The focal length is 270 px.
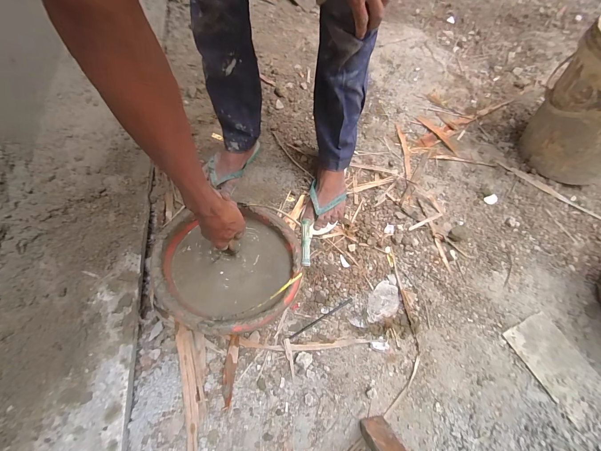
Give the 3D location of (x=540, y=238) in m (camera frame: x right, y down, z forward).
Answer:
(0.734, 0.039, 0.828)

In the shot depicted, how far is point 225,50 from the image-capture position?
567 millimetres

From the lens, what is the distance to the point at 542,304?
749mm

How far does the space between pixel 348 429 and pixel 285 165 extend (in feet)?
2.351

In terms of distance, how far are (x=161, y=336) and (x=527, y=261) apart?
1.018 metres

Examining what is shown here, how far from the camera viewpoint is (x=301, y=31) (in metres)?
1.123

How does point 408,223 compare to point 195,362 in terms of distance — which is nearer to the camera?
point 195,362

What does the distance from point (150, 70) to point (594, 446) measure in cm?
109.4

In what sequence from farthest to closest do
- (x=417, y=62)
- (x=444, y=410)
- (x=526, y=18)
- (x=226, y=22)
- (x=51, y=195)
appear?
1. (x=526, y=18)
2. (x=417, y=62)
3. (x=51, y=195)
4. (x=444, y=410)
5. (x=226, y=22)

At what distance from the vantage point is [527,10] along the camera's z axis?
3.978 ft

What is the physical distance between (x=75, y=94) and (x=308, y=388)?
110.6 centimetres

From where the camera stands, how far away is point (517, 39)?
1.153m

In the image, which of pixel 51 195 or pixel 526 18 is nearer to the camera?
pixel 51 195

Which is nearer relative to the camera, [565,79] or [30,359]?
[30,359]

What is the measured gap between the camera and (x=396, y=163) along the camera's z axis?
35.39 inches

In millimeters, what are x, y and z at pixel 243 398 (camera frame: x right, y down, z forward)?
(-130, 395, 619)

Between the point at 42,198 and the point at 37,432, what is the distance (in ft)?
1.700

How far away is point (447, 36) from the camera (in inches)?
44.41

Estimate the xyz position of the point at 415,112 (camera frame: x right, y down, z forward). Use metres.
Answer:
(0.414, -0.404, 0.971)

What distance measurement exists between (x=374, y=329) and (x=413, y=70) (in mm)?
944

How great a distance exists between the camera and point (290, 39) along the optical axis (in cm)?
110.9

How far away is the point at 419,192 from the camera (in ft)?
2.795

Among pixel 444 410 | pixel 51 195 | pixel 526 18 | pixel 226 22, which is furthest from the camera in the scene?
pixel 526 18
